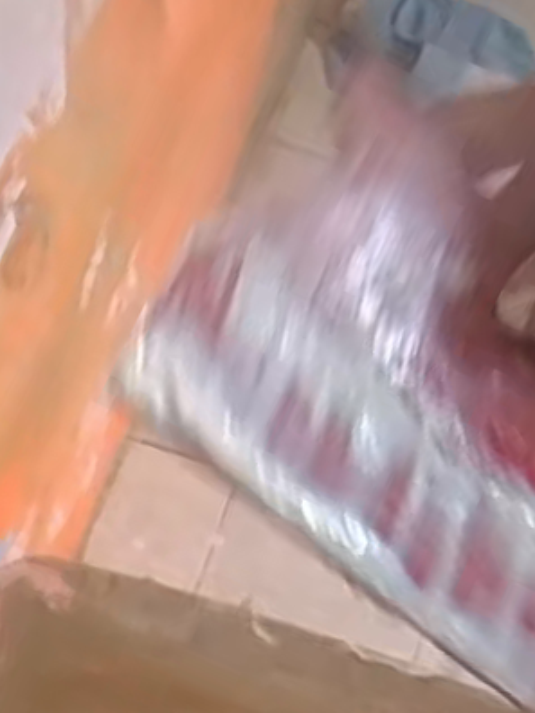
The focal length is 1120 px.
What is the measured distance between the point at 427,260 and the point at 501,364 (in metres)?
0.031

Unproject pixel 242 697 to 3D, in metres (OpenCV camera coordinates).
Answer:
(-0.008, 0.107, 0.340)

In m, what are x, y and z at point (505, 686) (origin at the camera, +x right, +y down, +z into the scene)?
(0.051, 0.071, 0.235)

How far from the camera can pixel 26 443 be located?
1.116m

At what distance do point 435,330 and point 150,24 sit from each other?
929 millimetres

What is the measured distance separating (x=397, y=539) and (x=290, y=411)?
0.036 meters

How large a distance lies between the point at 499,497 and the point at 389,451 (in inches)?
1.30

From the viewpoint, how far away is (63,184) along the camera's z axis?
3.175 ft

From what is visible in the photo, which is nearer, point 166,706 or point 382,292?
point 382,292

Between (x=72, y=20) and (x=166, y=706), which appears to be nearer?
(x=166, y=706)

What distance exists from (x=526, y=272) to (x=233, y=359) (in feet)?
0.266

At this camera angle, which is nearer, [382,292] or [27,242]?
[382,292]

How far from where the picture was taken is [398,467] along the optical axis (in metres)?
0.236

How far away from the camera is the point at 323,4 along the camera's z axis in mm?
1812

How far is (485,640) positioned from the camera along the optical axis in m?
0.235

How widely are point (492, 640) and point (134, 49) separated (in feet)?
2.938

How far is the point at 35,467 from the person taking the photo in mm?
1152

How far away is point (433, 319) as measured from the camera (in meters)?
0.255

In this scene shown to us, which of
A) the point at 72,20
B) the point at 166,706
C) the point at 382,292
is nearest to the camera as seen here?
the point at 382,292

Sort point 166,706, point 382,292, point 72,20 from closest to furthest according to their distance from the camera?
point 382,292, point 166,706, point 72,20

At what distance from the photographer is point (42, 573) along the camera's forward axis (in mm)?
308

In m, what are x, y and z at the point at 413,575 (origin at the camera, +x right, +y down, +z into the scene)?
(0.030, 0.046, 0.230)

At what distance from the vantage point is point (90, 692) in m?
0.342
